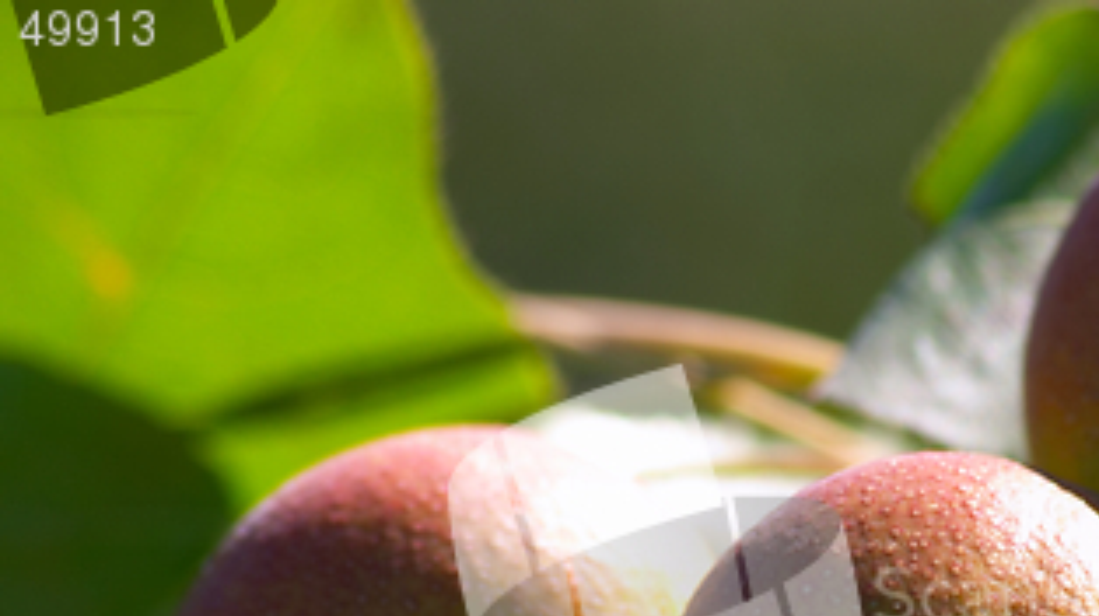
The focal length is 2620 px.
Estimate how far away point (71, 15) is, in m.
0.253
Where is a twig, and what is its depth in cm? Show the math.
Location: (677, 337)
Edges: (512, 309), (838, 358)
Apparent size = √((838 − 512)² + (358 − 309)²) = 330 px
Actual size ≈ 3.6 cm
Depth = focal length × actual size ÷ apparent size = 2620 × 3.6 ÷ 330 = 28.6 cm
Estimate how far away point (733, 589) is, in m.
0.181
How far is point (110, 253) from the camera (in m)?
0.264
